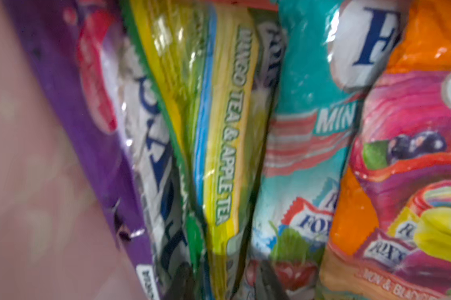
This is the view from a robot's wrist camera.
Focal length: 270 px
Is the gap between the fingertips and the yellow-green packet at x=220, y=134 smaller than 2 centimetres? No
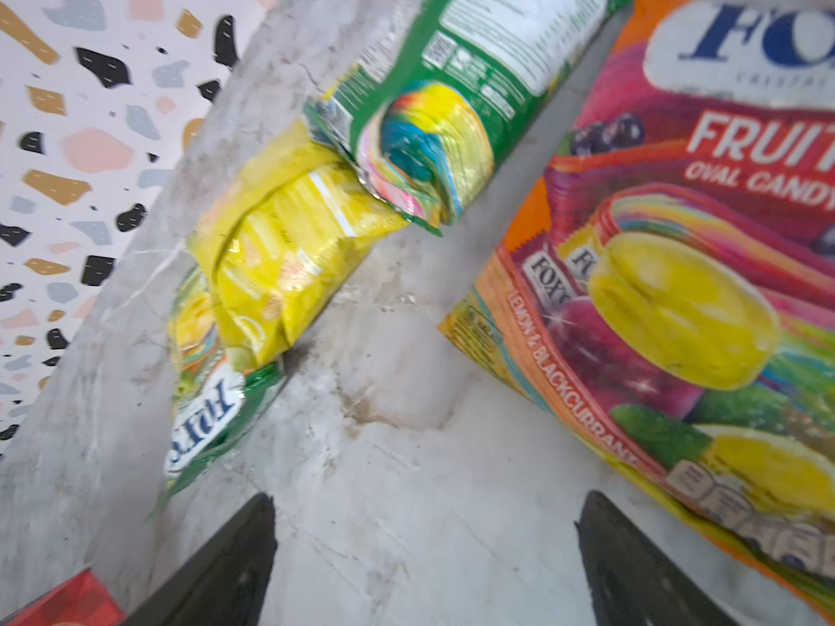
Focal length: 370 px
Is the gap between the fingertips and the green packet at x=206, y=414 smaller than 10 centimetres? No
